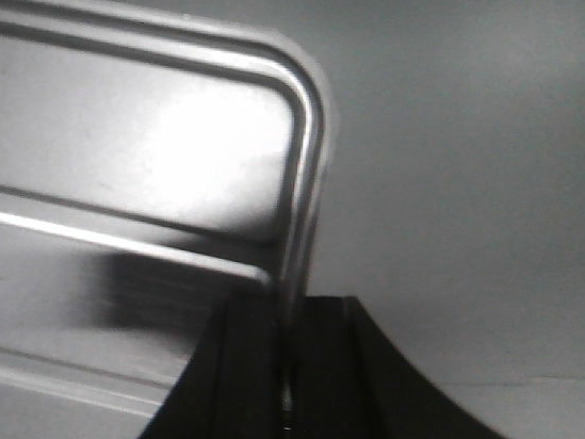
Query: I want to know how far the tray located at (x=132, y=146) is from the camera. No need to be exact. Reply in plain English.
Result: Roughly 13 centimeters.
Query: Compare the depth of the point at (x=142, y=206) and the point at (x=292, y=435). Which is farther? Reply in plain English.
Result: My answer is the point at (x=142, y=206).
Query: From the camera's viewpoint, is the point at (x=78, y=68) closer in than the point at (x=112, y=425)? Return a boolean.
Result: True
